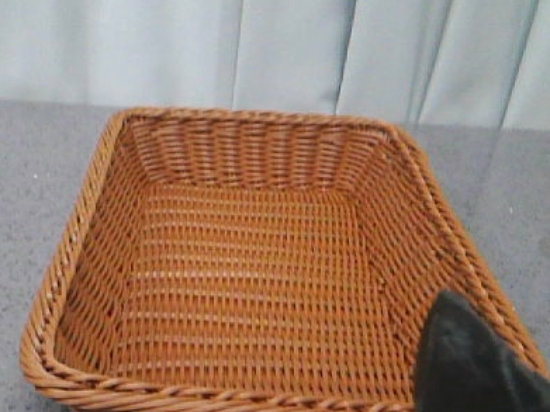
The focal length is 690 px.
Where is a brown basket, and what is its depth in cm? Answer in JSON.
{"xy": [253, 262], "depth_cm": 48.6}
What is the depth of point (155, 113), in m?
0.571
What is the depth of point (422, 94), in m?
0.760
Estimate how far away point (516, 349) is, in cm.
32.9
